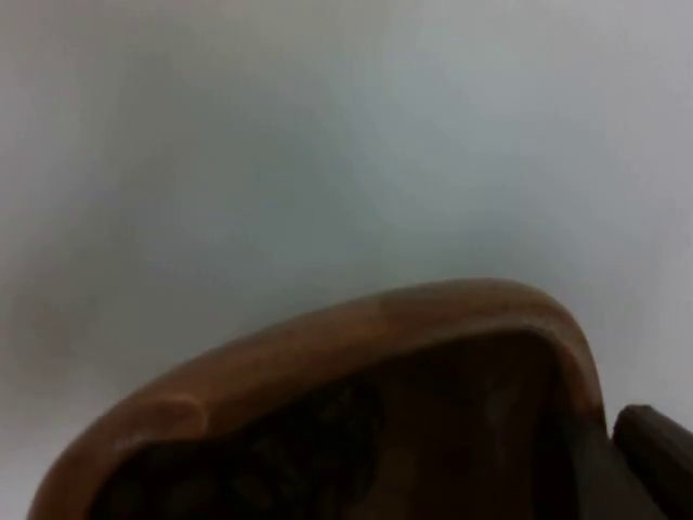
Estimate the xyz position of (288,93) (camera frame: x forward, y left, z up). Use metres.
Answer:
(0.143, 0.012, 0.040)

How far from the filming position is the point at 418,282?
155mm

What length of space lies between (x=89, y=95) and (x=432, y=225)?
79mm

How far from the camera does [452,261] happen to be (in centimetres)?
15.9

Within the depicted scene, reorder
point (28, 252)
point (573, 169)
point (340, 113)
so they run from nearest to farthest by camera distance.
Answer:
point (28, 252), point (340, 113), point (573, 169)

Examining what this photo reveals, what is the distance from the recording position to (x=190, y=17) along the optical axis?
13.5cm

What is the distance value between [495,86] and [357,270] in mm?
58

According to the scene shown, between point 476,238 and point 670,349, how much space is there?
0.230ft

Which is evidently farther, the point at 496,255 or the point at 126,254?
the point at 496,255

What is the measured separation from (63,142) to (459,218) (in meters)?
0.088

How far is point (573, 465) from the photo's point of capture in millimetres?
96

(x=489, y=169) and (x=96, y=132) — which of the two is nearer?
(x=96, y=132)

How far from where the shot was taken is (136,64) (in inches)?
5.15

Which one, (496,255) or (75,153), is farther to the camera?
(496,255)

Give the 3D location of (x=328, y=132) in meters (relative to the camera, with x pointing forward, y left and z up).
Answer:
(0.146, 0.004, 0.032)

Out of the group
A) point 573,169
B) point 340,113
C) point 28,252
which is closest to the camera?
point 28,252

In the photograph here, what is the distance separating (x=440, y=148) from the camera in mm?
157

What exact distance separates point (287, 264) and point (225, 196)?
0.064 ft

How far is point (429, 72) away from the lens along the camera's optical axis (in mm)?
156

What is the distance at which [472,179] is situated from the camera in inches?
6.32

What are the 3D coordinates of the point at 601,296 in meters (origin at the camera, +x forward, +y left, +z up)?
(0.176, -0.068, -0.005)

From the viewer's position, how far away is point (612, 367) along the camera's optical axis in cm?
17.8

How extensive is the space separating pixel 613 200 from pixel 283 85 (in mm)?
94
